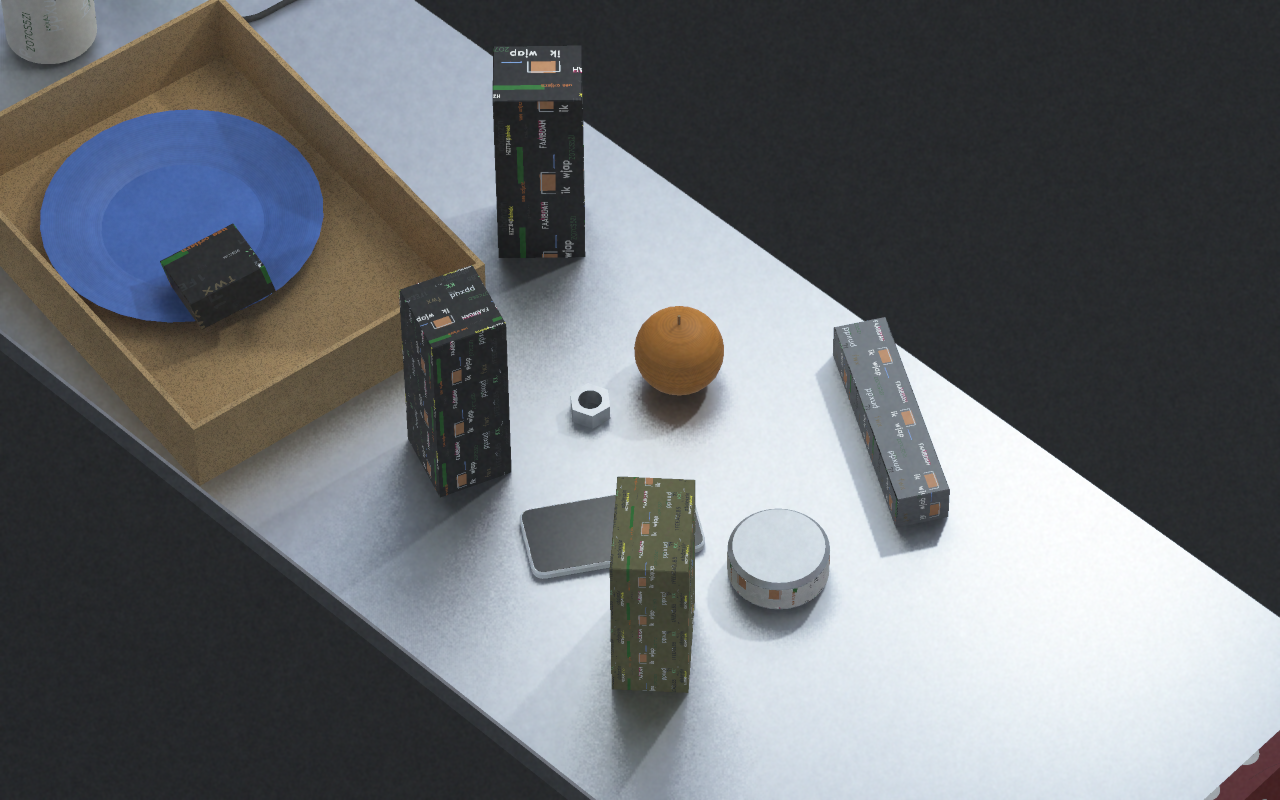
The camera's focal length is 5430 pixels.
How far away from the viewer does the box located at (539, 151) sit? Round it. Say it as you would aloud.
Four hundred sixty-three centimetres.
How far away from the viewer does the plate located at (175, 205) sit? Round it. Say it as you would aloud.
Four hundred seventy-seven centimetres.
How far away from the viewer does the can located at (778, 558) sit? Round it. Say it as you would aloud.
Four hundred forty-eight centimetres.
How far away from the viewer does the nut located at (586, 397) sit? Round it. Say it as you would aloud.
Four hundred sixty-three centimetres.
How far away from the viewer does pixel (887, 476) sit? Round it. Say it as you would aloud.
Four hundred fifty-four centimetres.
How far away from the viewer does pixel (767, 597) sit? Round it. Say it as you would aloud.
Four hundred forty-eight centimetres.
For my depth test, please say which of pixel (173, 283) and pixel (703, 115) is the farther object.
Pixel (703, 115).
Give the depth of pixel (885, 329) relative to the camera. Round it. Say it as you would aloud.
Four hundred sixty-three centimetres.
